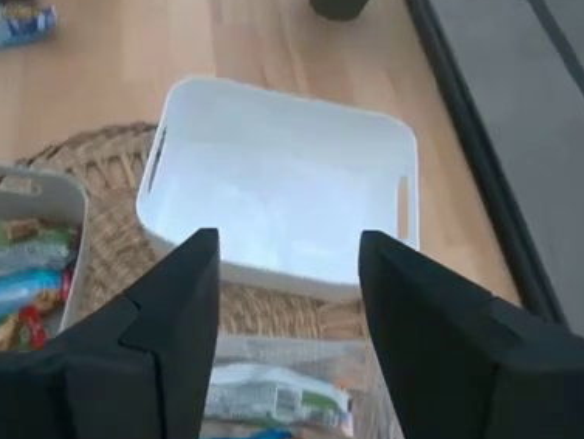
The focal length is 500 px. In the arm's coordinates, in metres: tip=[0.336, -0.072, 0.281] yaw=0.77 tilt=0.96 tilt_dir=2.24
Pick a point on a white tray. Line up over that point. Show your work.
White tray: pixel (278, 168)
Going straight down, the gripper lands at: (202, 434)
Error right in the image ≈ 0.059 m
Error up in the image ≈ 0.220 m
Image right, in the arm's axes = (cos(yaw), sin(yaw)) = (cos(0.77), sin(0.77)) = (0.718, 0.696)
Image up, in the arm's axes = (-sin(yaw), cos(yaw)) = (-0.696, 0.718)
Move = error right · image right + error up · image up = 0.059 · (0.718, 0.696) + 0.220 · (-0.696, 0.718) = (-0.111, 0.199) m
Target = tip + move = (0.336, -0.072) + (-0.111, 0.199) = (0.225, 0.127) m
Length of the move = √((-0.111)² + 0.199²) = 0.228 m
Already lined up (within 0.02 m)? 0.228 ≥ 0.02, so no
